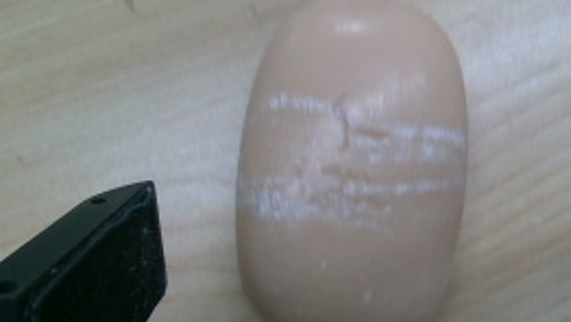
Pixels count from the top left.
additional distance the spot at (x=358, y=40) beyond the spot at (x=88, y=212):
3.4 cm
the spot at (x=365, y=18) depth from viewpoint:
12.0 cm
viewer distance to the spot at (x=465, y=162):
11.4 cm
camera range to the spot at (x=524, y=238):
12.6 cm
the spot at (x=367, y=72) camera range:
11.4 cm
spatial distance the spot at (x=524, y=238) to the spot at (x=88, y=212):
11.0 cm
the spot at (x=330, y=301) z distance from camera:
10.9 cm
